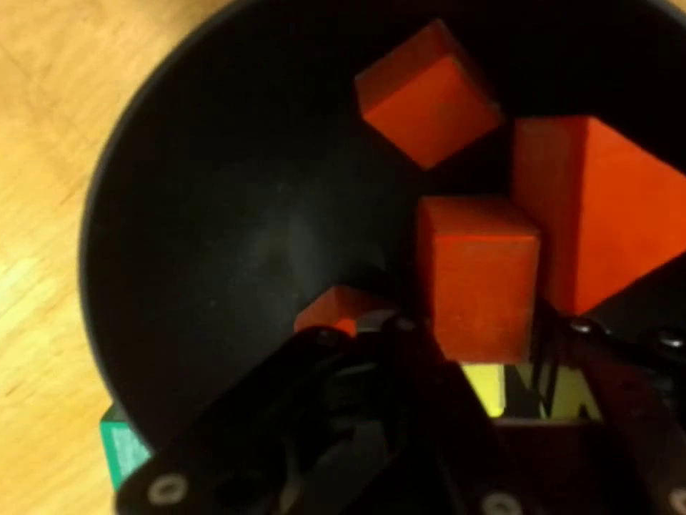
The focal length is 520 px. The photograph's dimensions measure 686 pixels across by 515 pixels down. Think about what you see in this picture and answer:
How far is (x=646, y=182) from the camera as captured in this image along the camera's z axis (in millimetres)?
113

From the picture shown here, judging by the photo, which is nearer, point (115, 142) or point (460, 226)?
point (115, 142)

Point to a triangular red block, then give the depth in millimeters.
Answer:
(637,214), 116 millimeters

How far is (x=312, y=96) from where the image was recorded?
0.150m

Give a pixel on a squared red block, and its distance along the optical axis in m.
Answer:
(484, 293), 0.139 m

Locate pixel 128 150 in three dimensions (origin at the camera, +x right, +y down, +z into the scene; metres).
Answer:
(-0.047, -0.023, 0.118)

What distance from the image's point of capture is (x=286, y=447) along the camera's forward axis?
4.03 inches

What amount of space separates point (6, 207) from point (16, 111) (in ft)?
0.119

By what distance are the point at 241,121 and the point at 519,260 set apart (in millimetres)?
83

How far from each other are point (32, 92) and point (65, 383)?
4.73 inches

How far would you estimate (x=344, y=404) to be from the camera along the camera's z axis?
4.65 inches

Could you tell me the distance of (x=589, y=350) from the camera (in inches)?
4.37

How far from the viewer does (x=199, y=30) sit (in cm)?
10.3

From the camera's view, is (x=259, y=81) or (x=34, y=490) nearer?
(x=259, y=81)

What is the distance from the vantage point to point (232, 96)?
0.130 metres

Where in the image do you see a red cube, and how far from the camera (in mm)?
(430, 114), 139 mm

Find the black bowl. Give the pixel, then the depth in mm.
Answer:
[229, 164], 153 mm

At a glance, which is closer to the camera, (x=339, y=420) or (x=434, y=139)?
(x=339, y=420)

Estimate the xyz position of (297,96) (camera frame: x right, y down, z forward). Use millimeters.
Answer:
(-13, -45, 148)

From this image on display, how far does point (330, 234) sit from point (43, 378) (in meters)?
0.142

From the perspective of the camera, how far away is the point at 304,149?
6.67 inches
